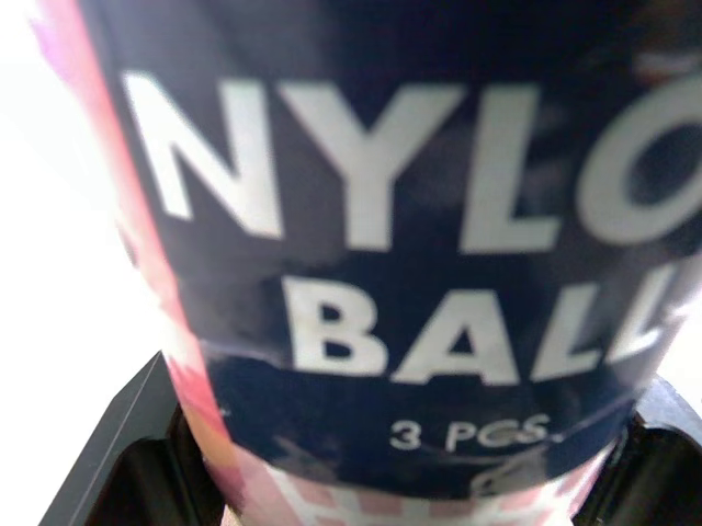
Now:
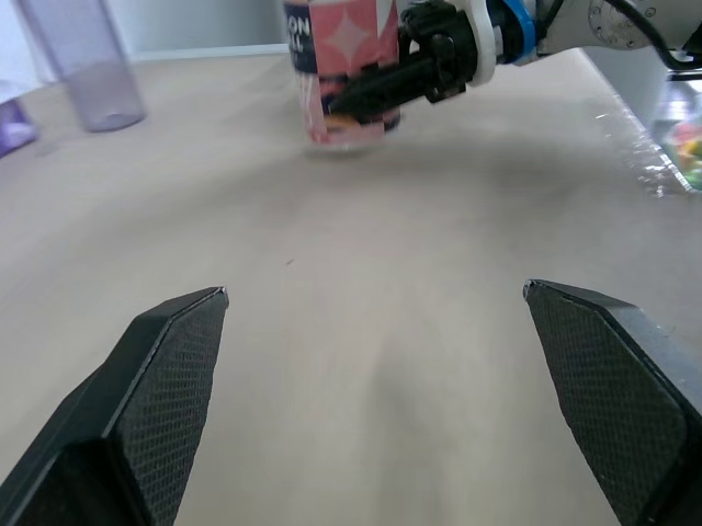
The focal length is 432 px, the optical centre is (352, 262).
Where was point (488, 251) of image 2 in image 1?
hidden
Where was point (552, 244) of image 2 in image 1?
hidden
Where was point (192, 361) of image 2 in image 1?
on the gripper
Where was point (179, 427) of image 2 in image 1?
on the gripper
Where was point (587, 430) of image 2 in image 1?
on the gripper
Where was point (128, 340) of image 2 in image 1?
on the gripper
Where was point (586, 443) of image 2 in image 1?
on the gripper
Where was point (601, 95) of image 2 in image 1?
out of view
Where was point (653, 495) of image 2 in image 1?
on the gripper
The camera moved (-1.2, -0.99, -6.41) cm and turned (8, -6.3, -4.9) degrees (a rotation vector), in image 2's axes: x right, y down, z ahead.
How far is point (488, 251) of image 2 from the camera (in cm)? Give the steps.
In image 1: hidden, so can't triangulate
Depth by eye ~ 23.2 cm
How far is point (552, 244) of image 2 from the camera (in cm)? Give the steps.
In image 1: hidden, so can't triangulate
Depth by eye ~ 23.3 cm
